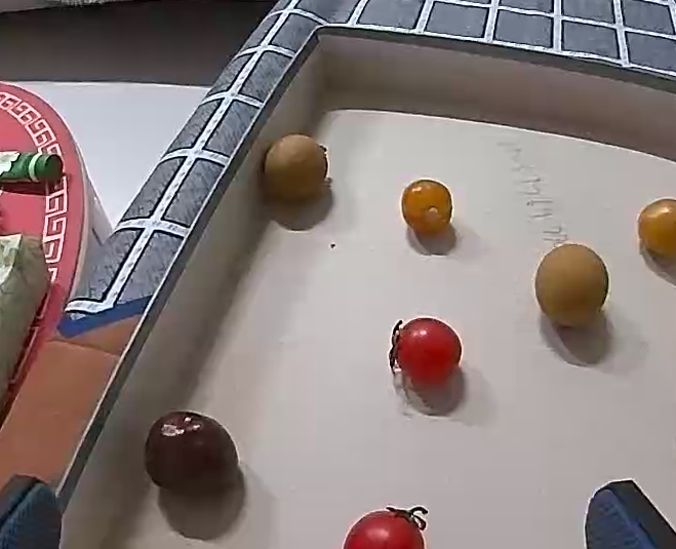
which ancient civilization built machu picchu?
the inca built machu picchu in the 15th century.
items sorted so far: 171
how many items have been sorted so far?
171 items
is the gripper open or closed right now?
it's open
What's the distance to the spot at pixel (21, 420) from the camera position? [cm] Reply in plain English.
Looks like 20.5 cm.
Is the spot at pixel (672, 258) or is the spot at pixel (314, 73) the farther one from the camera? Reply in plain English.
The spot at pixel (314, 73).
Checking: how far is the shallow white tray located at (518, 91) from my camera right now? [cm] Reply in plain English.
It's about 27.2 cm away.
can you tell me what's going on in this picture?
a gripper is reaching over a shallow whitish box with small round fruits scattered in it, including red, orange, tan and dark ones, with part of a red round surface off to the left.
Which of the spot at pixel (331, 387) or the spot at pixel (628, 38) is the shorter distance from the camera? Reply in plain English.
The spot at pixel (331, 387), it seems.
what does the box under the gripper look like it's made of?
probably cardboard
